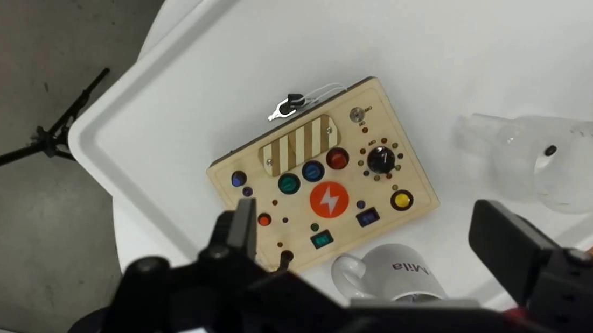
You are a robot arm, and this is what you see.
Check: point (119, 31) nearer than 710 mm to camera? no
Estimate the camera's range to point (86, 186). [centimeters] approximately 127.1 cm
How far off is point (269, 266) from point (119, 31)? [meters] approximately 0.963 m
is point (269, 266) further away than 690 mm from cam no
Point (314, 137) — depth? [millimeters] approximately 385 mm
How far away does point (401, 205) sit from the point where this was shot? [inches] approximately 15.8 in
